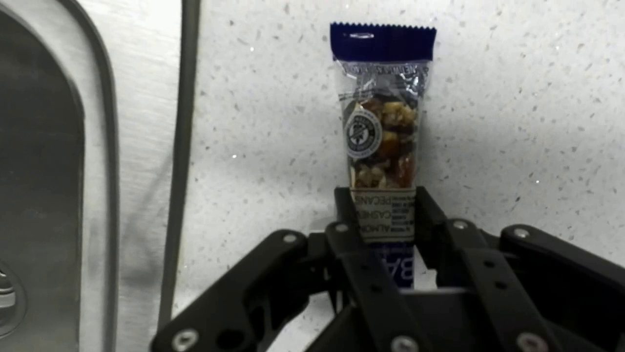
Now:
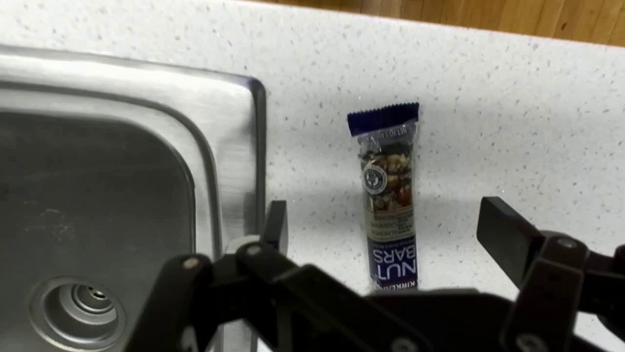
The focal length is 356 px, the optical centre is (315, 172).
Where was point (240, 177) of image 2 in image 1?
[153, 106]
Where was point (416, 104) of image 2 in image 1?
[432, 31]
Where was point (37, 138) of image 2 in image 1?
out of view
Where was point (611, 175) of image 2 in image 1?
out of view
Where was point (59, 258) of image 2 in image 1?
out of view
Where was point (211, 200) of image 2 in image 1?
[108, 139]
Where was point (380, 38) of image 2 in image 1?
out of view
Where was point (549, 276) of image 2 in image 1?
on the gripper
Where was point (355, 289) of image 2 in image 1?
hidden
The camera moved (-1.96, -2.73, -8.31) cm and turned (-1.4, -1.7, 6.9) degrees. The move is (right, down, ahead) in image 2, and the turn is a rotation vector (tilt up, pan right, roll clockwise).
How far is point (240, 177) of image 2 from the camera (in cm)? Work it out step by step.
Match in image 1: (153, 106)
Lens distortion: small
With the camera's turn undone = (153, 106) rotated by (1.4, 1.7, -6.9) degrees = (158, 117)
Shift in x = 158 - 240 = -82 px
Pixels from centre = 158 - 315 = -157 px
Depth = (focal length * move right - pixels from centre * move ahead) / shift = (356 * (-1.96) - (-157) * (-8.31)) / (-82) = (-697.76 - 1304.67) / (-82) = -2002.43 / (-82) = 24.4 cm
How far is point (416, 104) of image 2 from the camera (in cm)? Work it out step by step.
Match in image 1: (432, 31)
Lens distortion: small
With the camera's turn undone = (432, 31) rotated by (1.4, 1.7, -6.9) degrees = (426, 5)
Shift in y = 5 - 104 = -99 px
Pixels from centre = 5 - 172 = -167 px
Depth = (focal length * move down - pixels from centre * move ahead) / shift = (356 * (-2.73) - (-167) * (-8.31)) / (-99) = (-971.88 - 1387.77) / (-99) = -2359.65 / (-99) = 23.8 cm
